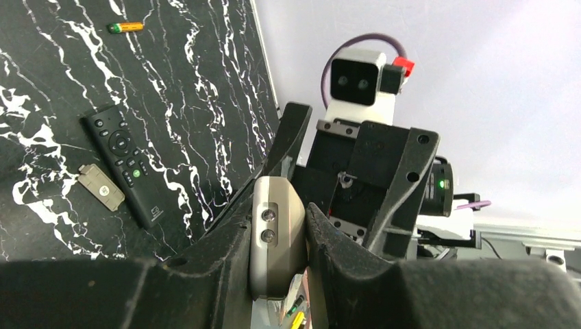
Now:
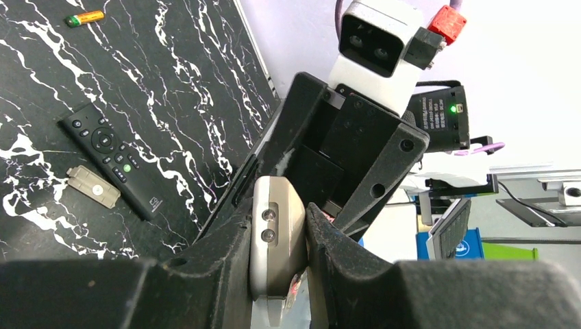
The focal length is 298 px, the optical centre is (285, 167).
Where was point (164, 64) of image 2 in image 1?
[186, 79]
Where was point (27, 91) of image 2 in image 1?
[59, 85]
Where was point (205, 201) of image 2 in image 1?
[202, 218]
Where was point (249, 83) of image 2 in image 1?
[260, 110]
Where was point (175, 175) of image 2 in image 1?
[179, 188]
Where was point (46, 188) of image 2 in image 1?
[56, 181]
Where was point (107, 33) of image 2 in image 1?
[142, 43]
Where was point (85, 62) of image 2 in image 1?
[117, 66]
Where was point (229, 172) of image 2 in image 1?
[229, 193]
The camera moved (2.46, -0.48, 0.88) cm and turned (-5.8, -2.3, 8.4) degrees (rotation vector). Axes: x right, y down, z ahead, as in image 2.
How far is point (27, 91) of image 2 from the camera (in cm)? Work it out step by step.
Match in image 1: (59, 85)
Lens distortion: small
Corrected for the turn = (59, 85) rotated by (5.8, 2.3, -8.4) degrees = (60, 88)
Disparity in x = 60 - 27 = 33 px
Pixels from centre = 60 - 285 = -225 px
Depth = (focal length × move right - pixels from centre × move ahead) / disparity = (298 × 2.46 - (-225) × 0.88) / 33 = (733.08 - (-198)) / 33 = 931.08 / 33 = 28.2 cm
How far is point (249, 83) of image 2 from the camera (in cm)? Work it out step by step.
Match in image 1: (260, 110)
Lens distortion: small
Corrected for the turn = (260, 110) rotated by (5.8, 2.3, -8.4) degrees = (261, 82)
Disparity in x = 261 - 249 = 12 px
Pixels from centre = 261 - 285 = -24 px
Depth = (focal length × move right - pixels from centre × move ahead) / disparity = (298 × 2.46 - (-24) × 0.88) / 12 = (733.08 - (-21.12)) / 12 = 754.2 / 12 = 62.9 cm
